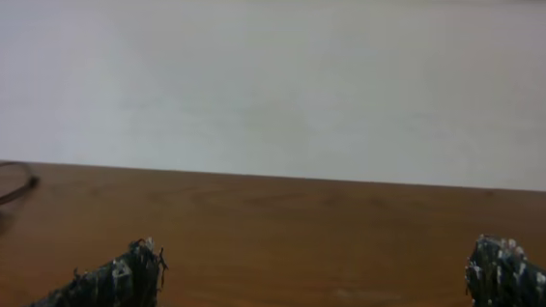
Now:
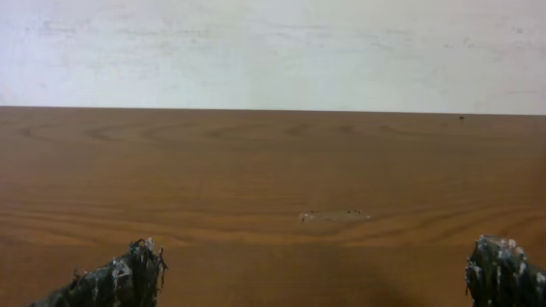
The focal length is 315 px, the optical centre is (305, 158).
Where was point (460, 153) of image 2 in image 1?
[486, 233]
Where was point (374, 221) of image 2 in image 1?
[403, 301]
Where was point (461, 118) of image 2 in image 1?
[488, 193]
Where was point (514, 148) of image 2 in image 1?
[541, 229]
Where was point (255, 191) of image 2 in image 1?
[295, 263]
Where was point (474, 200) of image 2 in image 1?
hidden
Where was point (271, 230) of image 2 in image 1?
[309, 304]
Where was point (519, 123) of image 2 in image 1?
out of view
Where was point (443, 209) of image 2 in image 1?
hidden
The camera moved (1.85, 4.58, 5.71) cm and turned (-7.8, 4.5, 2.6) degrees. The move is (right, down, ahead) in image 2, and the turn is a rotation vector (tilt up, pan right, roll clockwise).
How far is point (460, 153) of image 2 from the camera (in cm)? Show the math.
In image 1: (486, 233)
Lens distortion: small
Corrected for the turn = (486, 233) rotated by (7.8, -4.5, -2.6) degrees = (453, 180)
Shift in y = 180 - 153 = 27 px
Pixels from centre = 180 - 158 = 22 px
Depth = (focal length × move down - pixels from centre × move ahead) / shift = (315 × 4.58 - 22 × 5.71) / 27 = (1442.7 - 125.62) / 27 = 1317.08 / 27 = 48.8 cm
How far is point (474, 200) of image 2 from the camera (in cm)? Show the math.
In image 1: hidden, so can't triangulate
Depth by eye ≈ 39.5 cm
